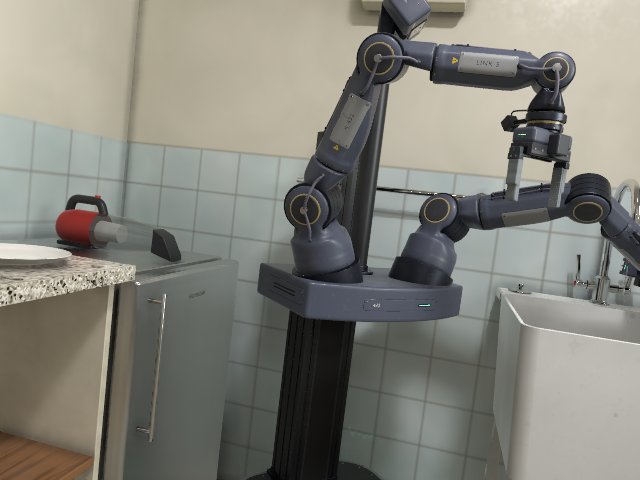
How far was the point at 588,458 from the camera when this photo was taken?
3.365ft

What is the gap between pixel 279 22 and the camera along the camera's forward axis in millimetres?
1757

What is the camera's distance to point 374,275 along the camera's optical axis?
4.308 feet

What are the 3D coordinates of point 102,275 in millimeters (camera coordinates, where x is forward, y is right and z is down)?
(989, -421, 69)

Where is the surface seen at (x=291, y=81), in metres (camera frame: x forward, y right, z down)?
(1.755, -0.098, -0.544)

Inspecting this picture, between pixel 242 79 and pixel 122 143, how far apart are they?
0.516 meters

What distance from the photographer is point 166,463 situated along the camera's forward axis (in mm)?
1335

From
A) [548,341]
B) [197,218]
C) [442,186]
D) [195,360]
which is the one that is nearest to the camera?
[548,341]

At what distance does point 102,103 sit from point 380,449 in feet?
4.993

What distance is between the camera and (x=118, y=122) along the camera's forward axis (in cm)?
186.5

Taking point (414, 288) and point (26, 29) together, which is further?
point (26, 29)

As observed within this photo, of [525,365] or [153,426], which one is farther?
[153,426]

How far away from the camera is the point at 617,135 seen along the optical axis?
4.960 feet

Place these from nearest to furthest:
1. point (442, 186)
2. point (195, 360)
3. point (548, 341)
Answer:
point (548, 341), point (195, 360), point (442, 186)

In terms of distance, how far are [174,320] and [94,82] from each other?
3.085ft

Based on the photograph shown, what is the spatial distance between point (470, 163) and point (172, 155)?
1.054 metres

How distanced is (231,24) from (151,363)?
1.212 meters

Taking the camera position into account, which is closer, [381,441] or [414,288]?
[414,288]

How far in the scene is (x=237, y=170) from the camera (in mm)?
1819

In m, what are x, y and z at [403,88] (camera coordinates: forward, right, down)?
(1.662, 0.271, -0.492)

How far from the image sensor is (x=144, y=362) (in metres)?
1.170

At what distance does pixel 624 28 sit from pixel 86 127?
1703 mm

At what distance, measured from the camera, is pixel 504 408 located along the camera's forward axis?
121.5 centimetres
